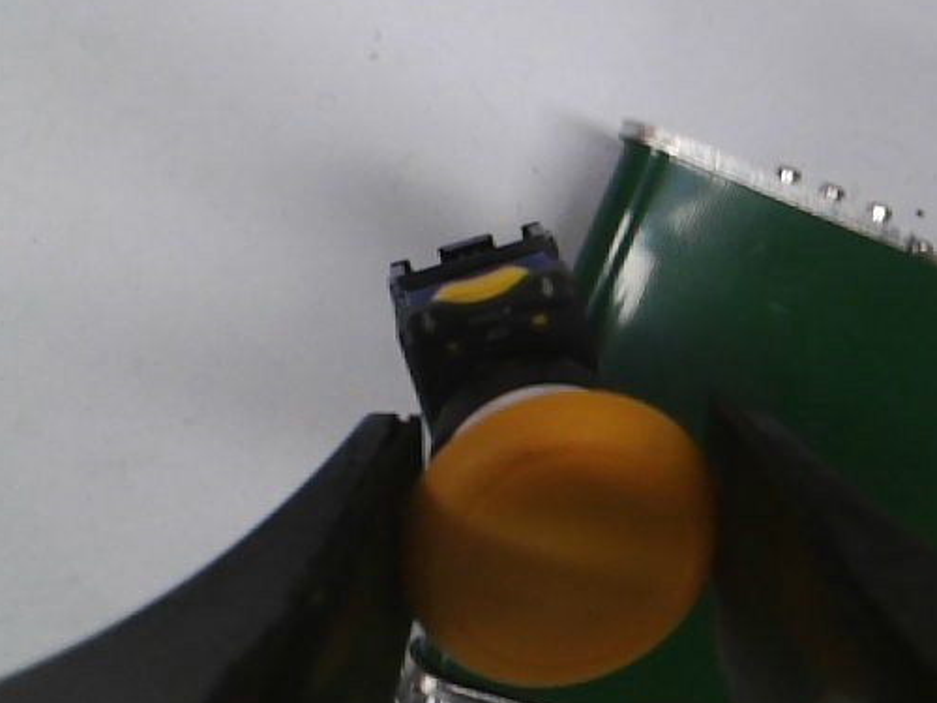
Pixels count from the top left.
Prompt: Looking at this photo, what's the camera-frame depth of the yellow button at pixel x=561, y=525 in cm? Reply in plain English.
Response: That's 10.3 cm.

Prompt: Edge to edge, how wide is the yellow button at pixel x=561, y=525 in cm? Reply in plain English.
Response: About 3.6 cm across.

